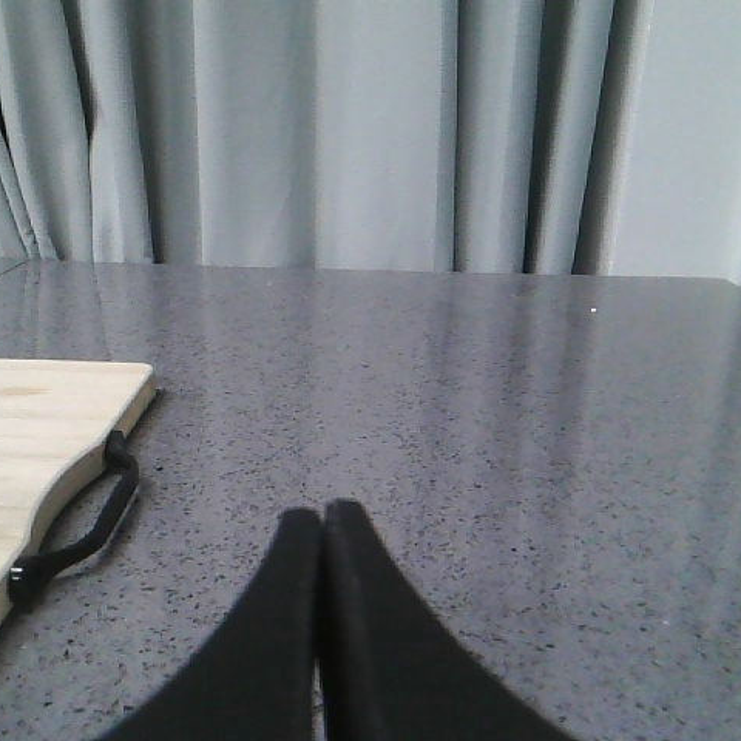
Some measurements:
Does the TCP fall short of the black handle at pixel [31, 571] after 7 inches along its heading?
nope

The gripper should point straight at the black handle at pixel [31, 571]. How far must it move in each in-plane direction? Use a full sentence.
To point right at the black handle at pixel [31, 571], I need to shift 4.0 inches left and 3.6 inches down.

